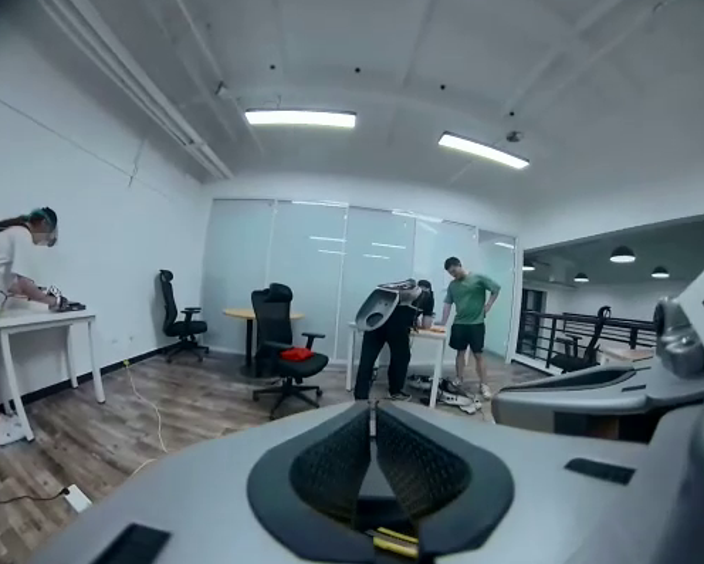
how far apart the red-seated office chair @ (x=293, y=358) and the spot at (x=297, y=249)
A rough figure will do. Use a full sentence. Measured point to point, the red-seated office chair @ (x=293, y=358) and the spot at (x=297, y=249) are 1.8 m apart.
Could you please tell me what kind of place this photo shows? An office-like workspace with a wood-look floor
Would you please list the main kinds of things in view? People, office chairs, tables, glass panels, ceiling lights, a cable and a gripper
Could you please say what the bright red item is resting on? The red item is on the seat of a black office chair.
